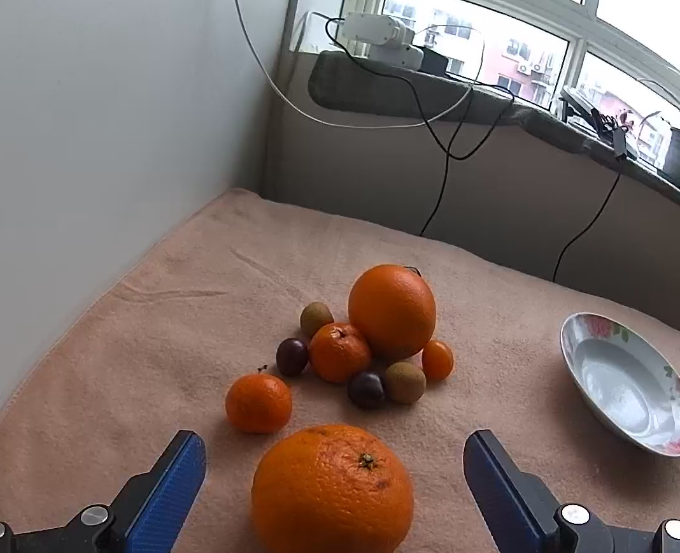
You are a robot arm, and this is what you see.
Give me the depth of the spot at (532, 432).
242 mm
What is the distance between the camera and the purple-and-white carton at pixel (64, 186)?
The camera can't see the purple-and-white carton from here.
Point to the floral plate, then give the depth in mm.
(630, 392), 293 mm
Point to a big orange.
(333, 501)
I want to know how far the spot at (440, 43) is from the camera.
1130 mm
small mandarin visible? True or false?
True
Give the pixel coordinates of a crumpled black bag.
I don't see a crumpled black bag.
